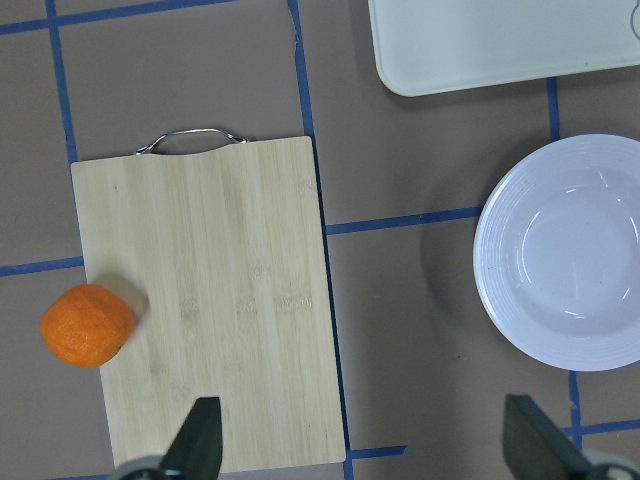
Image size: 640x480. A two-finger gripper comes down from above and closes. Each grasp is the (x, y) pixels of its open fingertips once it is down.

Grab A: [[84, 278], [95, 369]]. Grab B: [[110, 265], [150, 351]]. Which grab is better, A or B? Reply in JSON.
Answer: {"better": "A", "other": "slips"}

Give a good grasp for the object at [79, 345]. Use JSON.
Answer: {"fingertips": [[68, 282], [113, 365]]}

